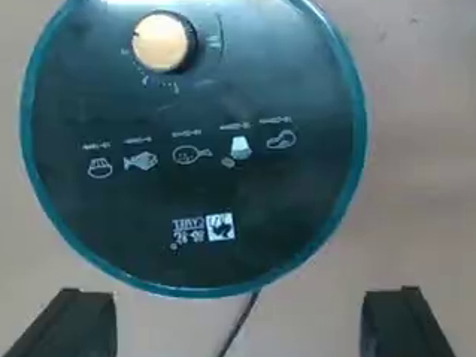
Question: How broad is the knob?
(A) 18 mm (B) 33 mm
Answer: (B) 33 mm

